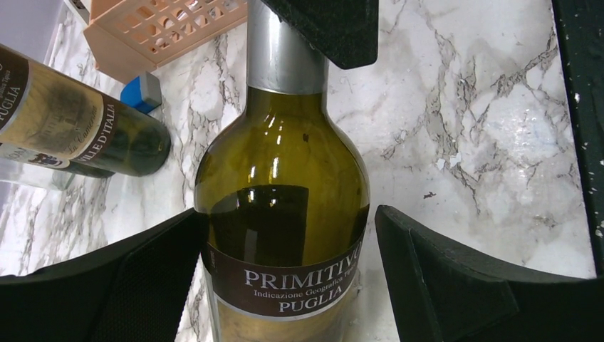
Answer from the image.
1. Lateral offset, tool tip to the wine bottle at column 65, row 121? Answer in a sentence.
I'd say 7.7 in left.
2. what's the forward distance to the wine bottle at column 65, row 121 from the fingertips along the gripper's axis
Tell me briefly.
Roughly 4.8 in ahead of the tips.
